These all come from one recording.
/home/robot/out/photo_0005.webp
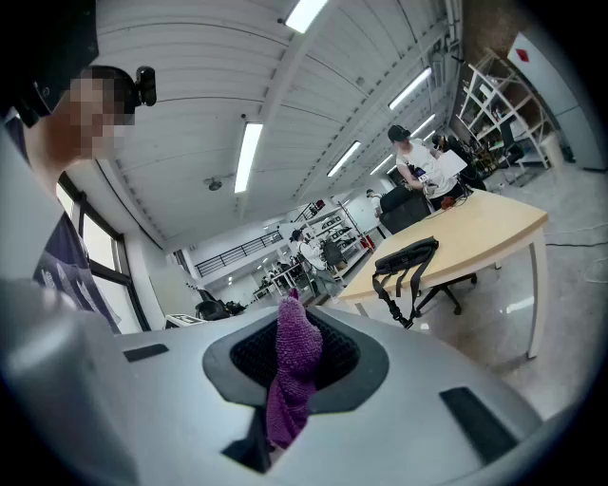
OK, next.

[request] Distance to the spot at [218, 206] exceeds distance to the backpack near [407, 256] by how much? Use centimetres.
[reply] 221
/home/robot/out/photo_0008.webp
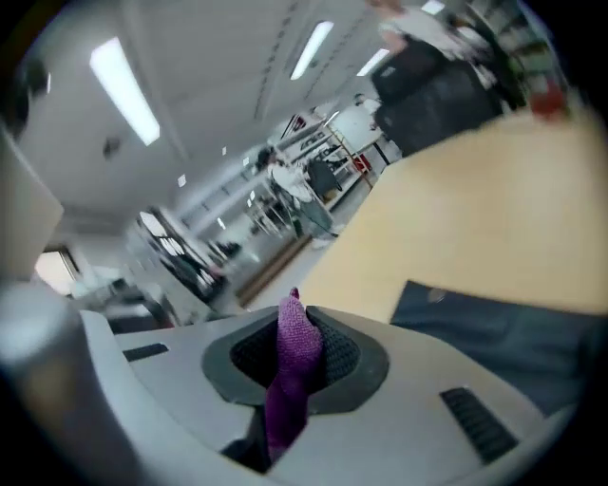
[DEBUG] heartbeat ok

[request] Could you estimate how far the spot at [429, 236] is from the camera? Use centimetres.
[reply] 20
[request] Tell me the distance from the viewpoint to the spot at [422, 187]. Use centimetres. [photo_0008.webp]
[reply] 31
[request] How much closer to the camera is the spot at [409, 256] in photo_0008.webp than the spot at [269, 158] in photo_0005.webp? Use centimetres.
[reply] 224
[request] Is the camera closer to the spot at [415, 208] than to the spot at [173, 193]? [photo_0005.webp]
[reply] Yep
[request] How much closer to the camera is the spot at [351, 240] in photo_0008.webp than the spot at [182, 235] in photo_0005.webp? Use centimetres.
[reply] 219
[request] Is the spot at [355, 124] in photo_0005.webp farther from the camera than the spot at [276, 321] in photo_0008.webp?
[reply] Yep
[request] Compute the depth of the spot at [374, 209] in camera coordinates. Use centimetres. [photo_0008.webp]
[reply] 41
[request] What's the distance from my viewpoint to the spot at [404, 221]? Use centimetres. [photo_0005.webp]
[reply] 129
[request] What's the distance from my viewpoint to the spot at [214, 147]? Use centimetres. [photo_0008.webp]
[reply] 239
